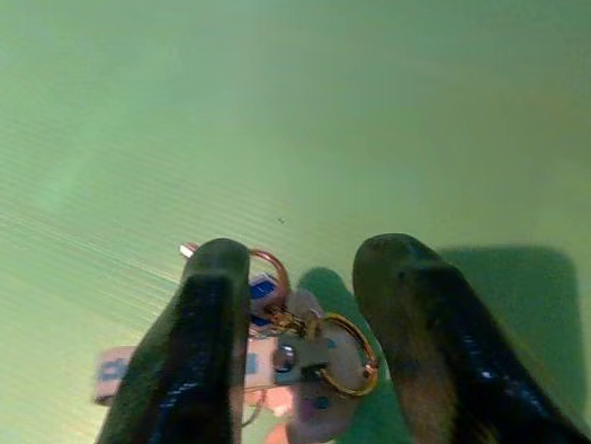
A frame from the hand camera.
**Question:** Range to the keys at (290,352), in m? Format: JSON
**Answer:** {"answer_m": 0.108}

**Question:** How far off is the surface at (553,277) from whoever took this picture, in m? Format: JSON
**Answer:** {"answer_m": 0.153}

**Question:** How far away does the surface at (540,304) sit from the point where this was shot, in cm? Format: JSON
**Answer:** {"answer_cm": 15.0}

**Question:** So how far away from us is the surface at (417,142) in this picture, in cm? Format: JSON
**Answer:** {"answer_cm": 17.2}

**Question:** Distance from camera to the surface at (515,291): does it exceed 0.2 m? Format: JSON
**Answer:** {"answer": false}

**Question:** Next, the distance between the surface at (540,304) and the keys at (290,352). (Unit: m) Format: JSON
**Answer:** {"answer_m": 0.090}

